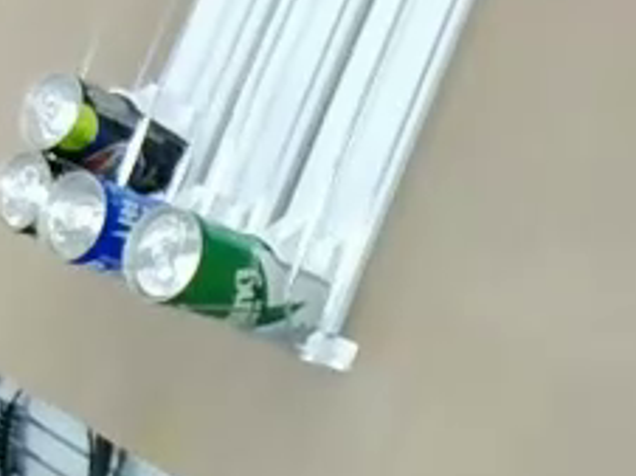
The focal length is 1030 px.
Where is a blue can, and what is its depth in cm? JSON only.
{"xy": [88, 218], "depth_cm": 54.1}
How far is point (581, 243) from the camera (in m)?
0.568
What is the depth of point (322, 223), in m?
0.633
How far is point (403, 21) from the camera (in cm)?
62.9
